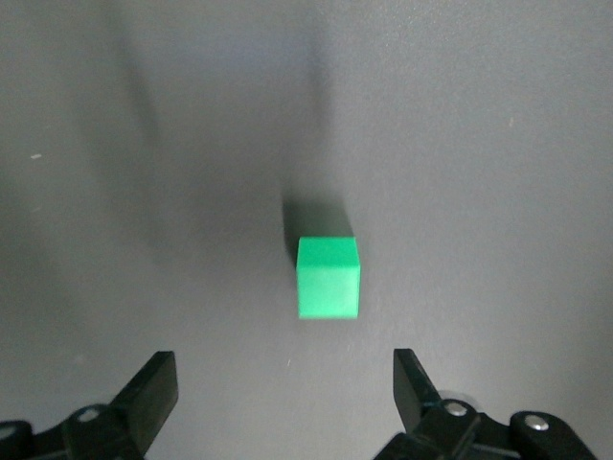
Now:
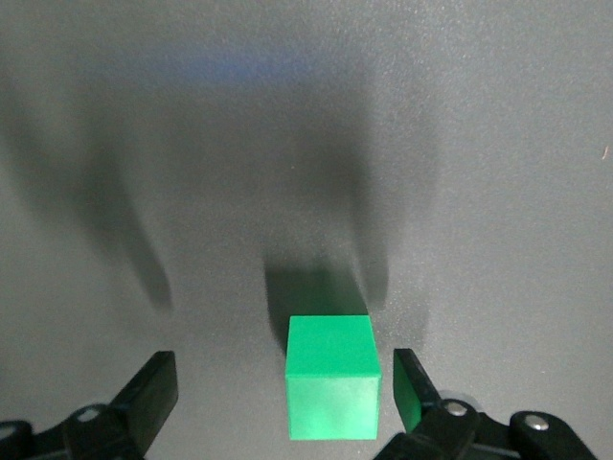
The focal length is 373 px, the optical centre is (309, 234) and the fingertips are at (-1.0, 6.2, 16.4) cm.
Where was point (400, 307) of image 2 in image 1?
[377, 232]
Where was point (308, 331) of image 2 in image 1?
[313, 246]
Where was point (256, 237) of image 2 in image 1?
[276, 178]
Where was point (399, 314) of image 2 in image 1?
[376, 237]
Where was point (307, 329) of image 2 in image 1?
[312, 244]
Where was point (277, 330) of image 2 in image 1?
[290, 248]
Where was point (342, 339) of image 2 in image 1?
[336, 249]
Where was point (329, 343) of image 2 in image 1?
[327, 251]
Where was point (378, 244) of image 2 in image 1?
[361, 185]
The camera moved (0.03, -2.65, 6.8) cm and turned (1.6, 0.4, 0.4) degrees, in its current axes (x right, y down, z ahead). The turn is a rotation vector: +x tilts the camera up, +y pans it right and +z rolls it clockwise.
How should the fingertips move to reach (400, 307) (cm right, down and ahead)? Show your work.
Match in image 1: (377, 232)
Lens distortion: small
With the camera's turn undone = (377, 232) rotated by (-1.6, -0.4, -0.4) degrees = (374, 242)
Parallax in y = 242 - 307 = -65 px
Pixels from centre = 242 - 234 = 8 px
Depth = (focal length * move down - pixels from centre * move ahead) / parallax = (373 * (-2.65) - 8 * 6.8) / (-65) = (-988.45 - 54.4) / (-65) = -1042.85 / (-65) = 16.0 cm
Right of the camera = (x - centre x) * depth / focal length = (400 - 309) * 16.0 / 373 = 3.9 cm
Down from the camera = (y - centre y) * depth / focal length = (307 - 234) * 16.0 / 373 = 3.1 cm
From the fingertips = (right, down, depth) - fingertips = (3.9, 3.1, 16.0) - (-1.0, 6.2, 16.4) = (4.9, -3.1, -0.4) cm
Between the fingers? no
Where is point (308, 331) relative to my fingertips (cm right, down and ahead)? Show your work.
Match in image 1: (313, 246)
Lens distortion: small
With the camera's turn undone = (313, 246) rotated by (-1.6, -0.4, -0.4) degrees = (311, 256)
Parallax in y = 256 - 331 = -75 px
Pixels from centre = 256 - 234 = 22 px
Depth = (focal length * move down - pixels from centre * move ahead) / parallax = (373 * (-2.65) - 22 * 6.8) / (-75) = (-988.45 - 149.6) / (-75) = -1138.05 / (-75) = 15.2 cm
Right of the camera = (x - centre x) * depth / focal length = (308 - 309) * 15.2 / 373 = 0.0 cm
Down from the camera = (y - centre y) * depth / focal length = (331 - 234) * 15.2 / 373 = 4.0 cm
From the fingertips = (right, down, depth) - fingertips = (0.0, 4.0, 15.2) - (-1.0, 6.2, 16.4) = (1.0, -2.2, -1.2) cm
Between the fingers? no
